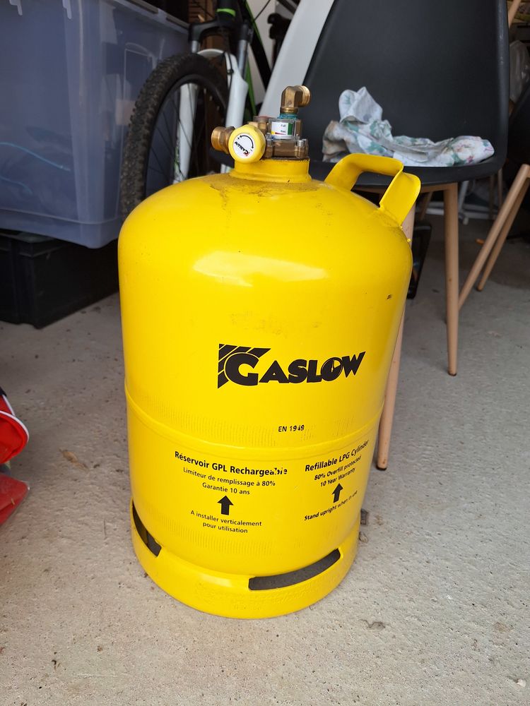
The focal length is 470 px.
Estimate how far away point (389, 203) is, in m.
0.50
